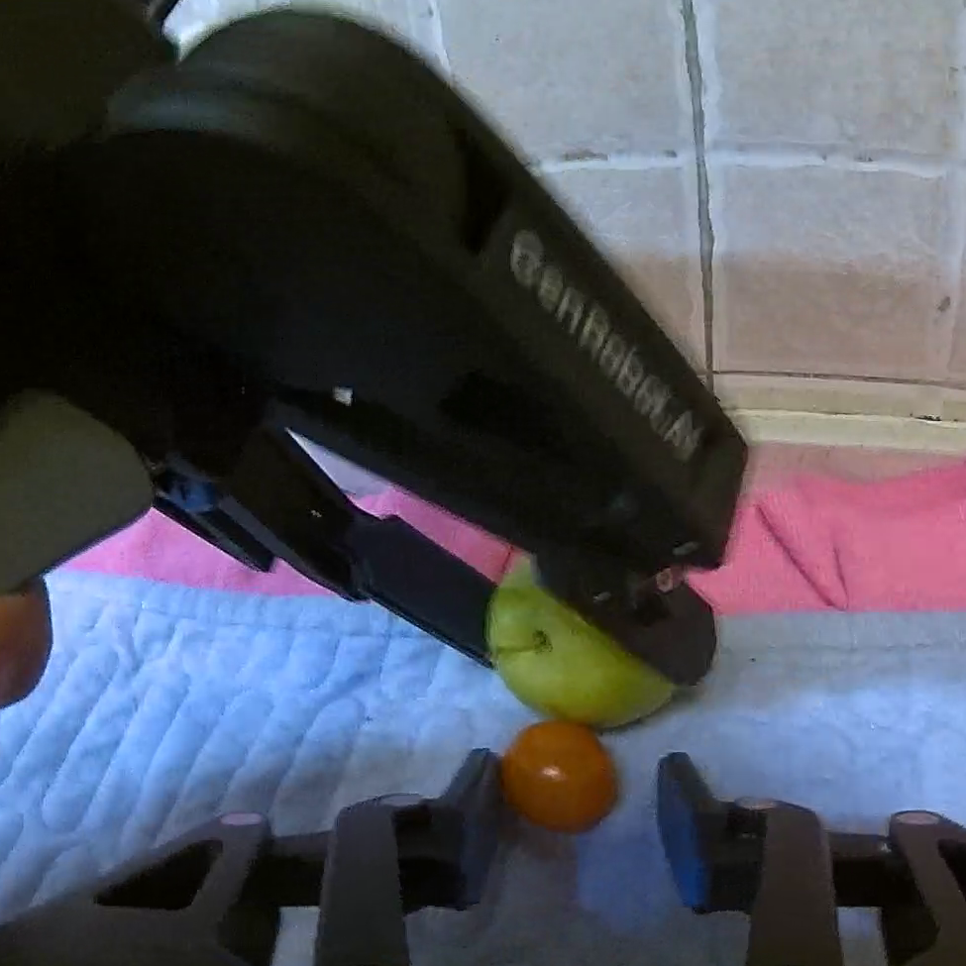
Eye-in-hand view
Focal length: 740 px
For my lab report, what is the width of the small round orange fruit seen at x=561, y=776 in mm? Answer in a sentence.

I'd put it at 24 mm.

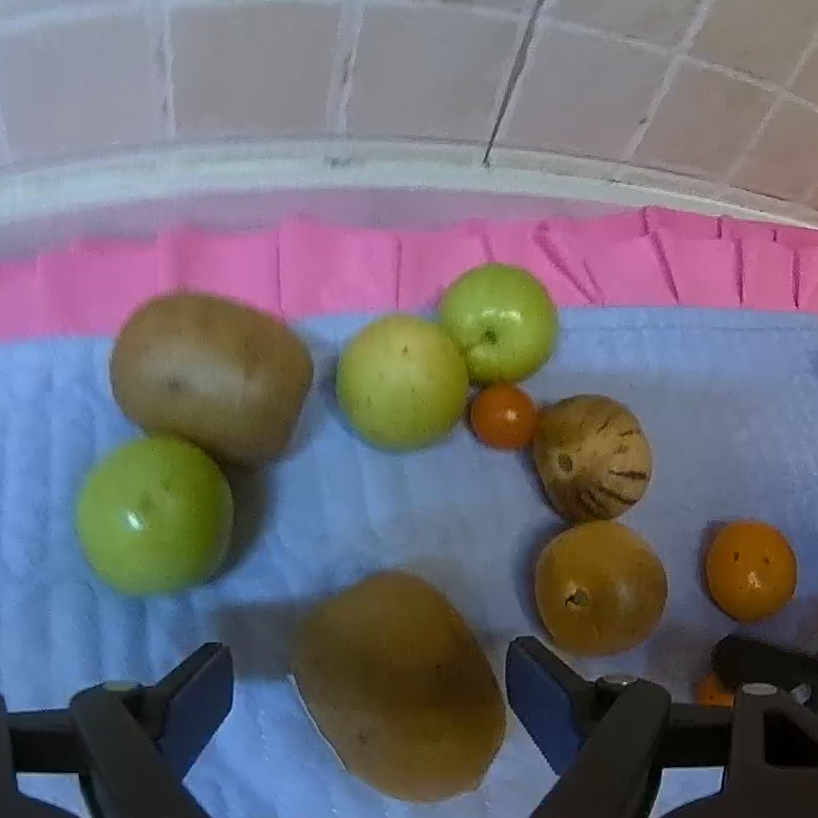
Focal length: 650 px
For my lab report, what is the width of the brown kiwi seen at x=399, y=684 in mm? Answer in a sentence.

I'd put it at 48 mm.

